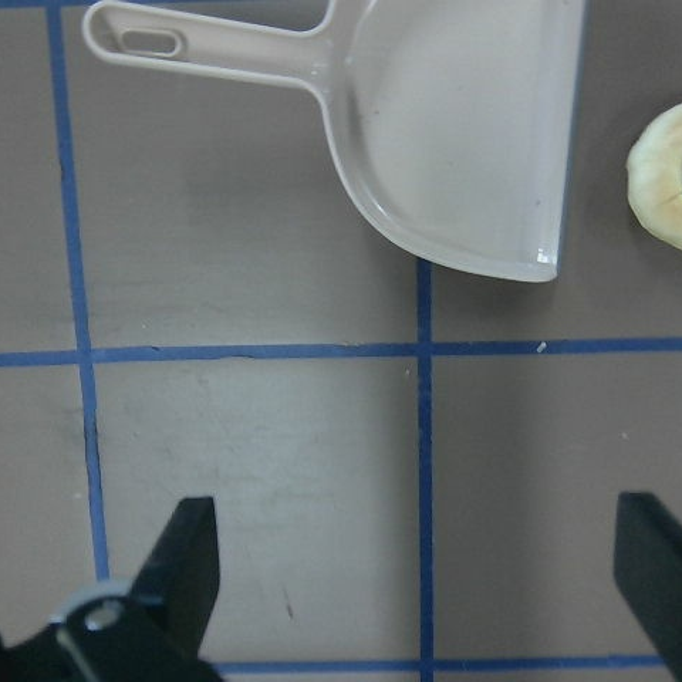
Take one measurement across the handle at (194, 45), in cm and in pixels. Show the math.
Actual size ≈ 14.4 cm
Edge pixels: (88, 45), (330, 45)
Size in the image = 330 - 88 = 242 px
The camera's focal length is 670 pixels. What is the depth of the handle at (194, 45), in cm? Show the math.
Depth = focal length · actual size / size in the image = 670 · 14.4 / 242 = 39.9 cm
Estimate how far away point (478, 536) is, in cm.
48.4
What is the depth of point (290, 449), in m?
0.473
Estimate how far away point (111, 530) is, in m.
0.482
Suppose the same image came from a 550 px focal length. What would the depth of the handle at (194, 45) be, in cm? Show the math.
Depth = focal length · actual size / size in the image = 550 · 14.4 / 242 = 32.7 cm
